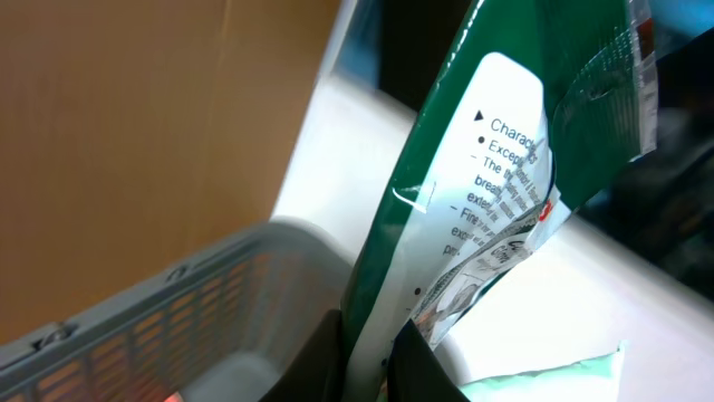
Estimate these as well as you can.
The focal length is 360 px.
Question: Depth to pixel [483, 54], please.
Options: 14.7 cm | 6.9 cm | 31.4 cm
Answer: 6.9 cm

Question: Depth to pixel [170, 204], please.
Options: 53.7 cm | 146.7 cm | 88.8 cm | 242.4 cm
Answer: 53.7 cm

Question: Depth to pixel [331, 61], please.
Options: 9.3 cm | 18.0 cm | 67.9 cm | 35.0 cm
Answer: 67.9 cm

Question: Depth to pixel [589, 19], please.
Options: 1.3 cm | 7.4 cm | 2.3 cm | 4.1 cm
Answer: 7.4 cm

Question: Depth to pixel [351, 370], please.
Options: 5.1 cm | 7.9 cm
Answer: 7.9 cm

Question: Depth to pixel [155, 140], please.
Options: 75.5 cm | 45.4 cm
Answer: 45.4 cm

